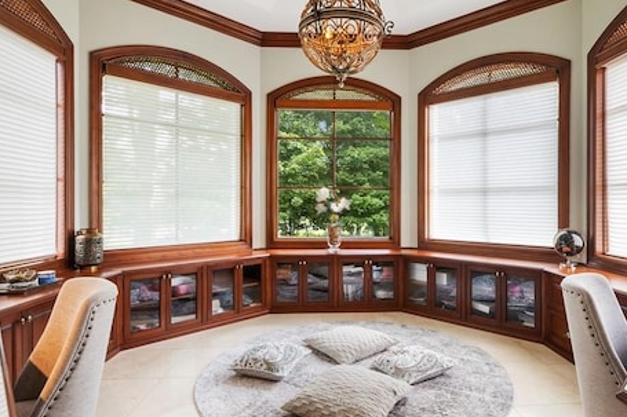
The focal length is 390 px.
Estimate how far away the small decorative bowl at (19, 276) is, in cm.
270.2
